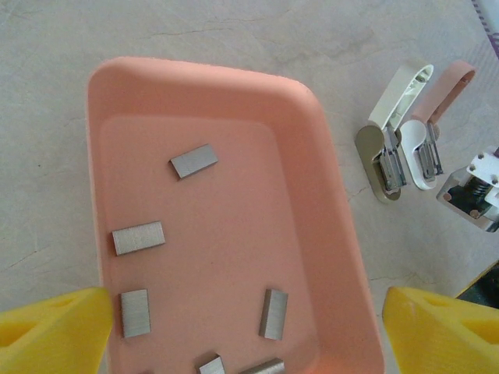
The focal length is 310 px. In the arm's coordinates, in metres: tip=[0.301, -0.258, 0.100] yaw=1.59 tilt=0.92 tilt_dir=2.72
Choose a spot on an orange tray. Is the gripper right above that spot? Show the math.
Orange tray: pixel (260, 221)
Spot straight below the gripper: (172, 303)
Offset right in the image: about 0.053 m
Offset up in the image: about 0.048 m
Image right, in the arm's axes = (cos(yaw), sin(yaw)) = (cos(1.59), sin(1.59)) = (-0.019, 1.000)
Image up, in the arm's axes = (-sin(yaw), cos(yaw)) = (-1.000, -0.019)
Move = offset right * image right + offset up * image up = 0.053 * (-0.019, 1.000) + 0.048 * (-1.000, -0.019) = (-0.049, 0.052) m
Target = tip + move = (0.301, -0.258) + (-0.049, 0.052) = (0.252, -0.206) m
Length of the move = sqrt((-0.049)^2 + 0.052^2) = 0.071 m
Lined up (within 0.02 m)? 0.071 >= 0.02, so no
